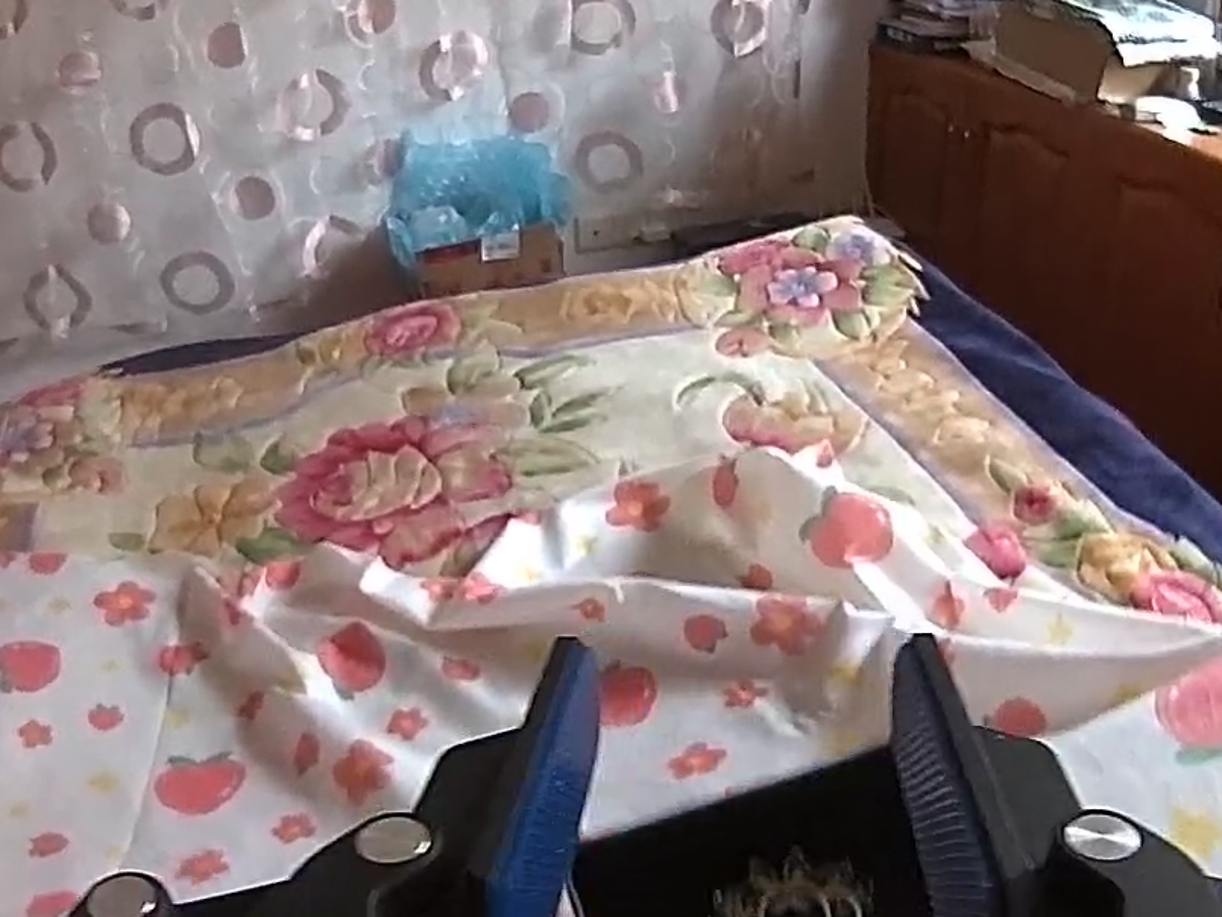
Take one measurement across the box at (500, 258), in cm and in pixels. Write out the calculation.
Real span ≈ 29.2 cm
Edges: (417, 271), (563, 249)
Apparent span = sqrt((563 - 417)^2 + (271 - 249)^2) = 148 px
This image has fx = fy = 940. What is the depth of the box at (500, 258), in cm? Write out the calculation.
Depth = focal length * real span / apparent span = 940 * 29.2 / 148 = 185.5 cm
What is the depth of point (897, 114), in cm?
212.0
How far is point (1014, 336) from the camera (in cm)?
125.6
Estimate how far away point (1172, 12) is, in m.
1.574
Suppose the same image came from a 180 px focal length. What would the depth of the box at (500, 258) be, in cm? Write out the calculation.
Depth = focal length * real span / apparent span = 180 * 29.2 / 148 = 35.5 cm
